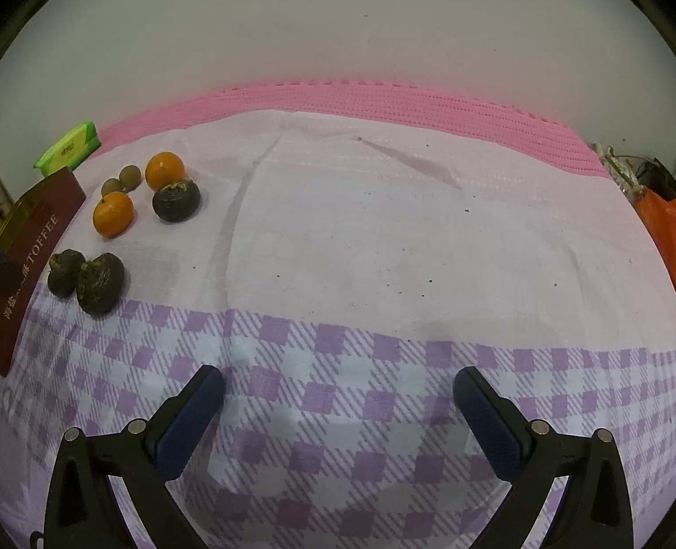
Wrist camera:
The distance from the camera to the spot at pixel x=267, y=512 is 0.072 m.
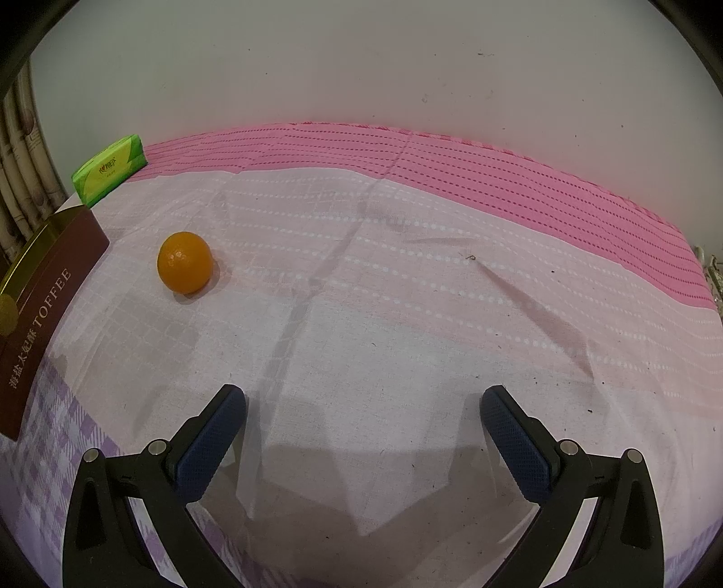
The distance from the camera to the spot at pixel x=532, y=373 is 0.113 m.
